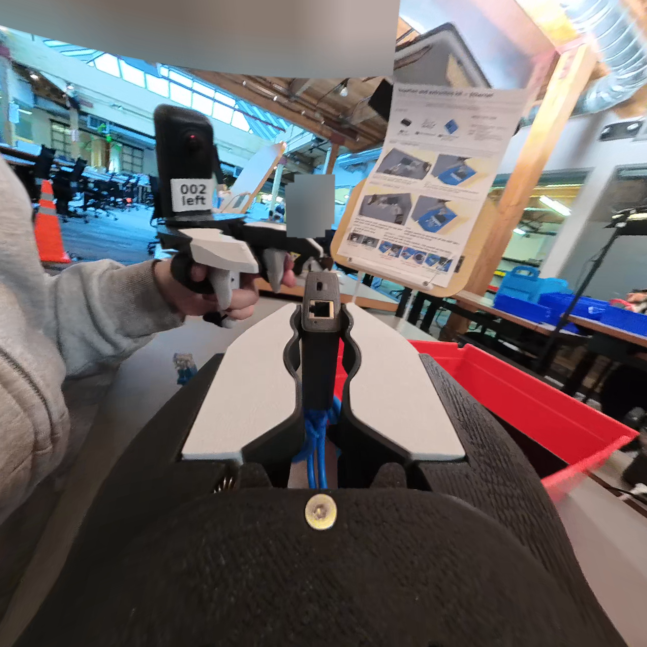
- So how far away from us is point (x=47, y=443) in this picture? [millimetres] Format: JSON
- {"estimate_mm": 139}
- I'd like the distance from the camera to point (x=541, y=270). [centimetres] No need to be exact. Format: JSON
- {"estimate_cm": 343}
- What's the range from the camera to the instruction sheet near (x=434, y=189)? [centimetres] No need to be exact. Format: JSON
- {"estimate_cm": 64}
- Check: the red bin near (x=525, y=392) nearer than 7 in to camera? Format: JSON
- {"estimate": false}
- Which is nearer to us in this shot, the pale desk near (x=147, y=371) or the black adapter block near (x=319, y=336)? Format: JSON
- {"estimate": "black adapter block"}
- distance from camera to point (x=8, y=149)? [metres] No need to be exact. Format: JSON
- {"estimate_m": 3.22}
